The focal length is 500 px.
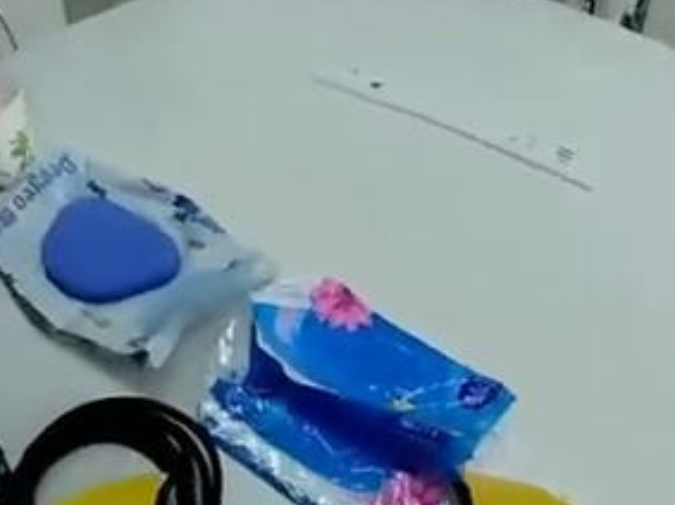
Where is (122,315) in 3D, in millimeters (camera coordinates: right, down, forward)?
(-118, 35, 261)

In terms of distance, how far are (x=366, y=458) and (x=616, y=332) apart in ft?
0.597

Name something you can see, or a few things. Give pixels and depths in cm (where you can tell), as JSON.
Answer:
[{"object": "tissue pack", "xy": [358, 403], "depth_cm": 21.4}, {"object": "blue pad pack", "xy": [108, 256], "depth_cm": 29.3}, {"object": "long white strip", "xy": [454, 125], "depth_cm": 44.1}, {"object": "cable", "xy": [108, 465]}]

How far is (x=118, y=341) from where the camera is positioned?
239 millimetres

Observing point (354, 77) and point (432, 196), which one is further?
point (354, 77)

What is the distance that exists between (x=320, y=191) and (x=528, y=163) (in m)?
0.184

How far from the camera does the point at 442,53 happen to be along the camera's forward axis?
0.562m

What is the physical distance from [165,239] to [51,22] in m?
2.076

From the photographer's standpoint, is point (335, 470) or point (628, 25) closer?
point (335, 470)

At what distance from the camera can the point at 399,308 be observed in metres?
0.291

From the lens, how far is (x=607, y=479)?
0.215 m

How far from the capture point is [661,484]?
0.688 feet

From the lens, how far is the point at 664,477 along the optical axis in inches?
8.37

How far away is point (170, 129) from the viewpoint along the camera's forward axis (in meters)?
0.421

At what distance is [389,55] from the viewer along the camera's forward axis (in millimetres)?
547

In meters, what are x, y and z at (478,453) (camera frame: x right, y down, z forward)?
(0.070, 0.098, 0.228)

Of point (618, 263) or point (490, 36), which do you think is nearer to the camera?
point (618, 263)

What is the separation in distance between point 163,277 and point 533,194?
27.8 centimetres
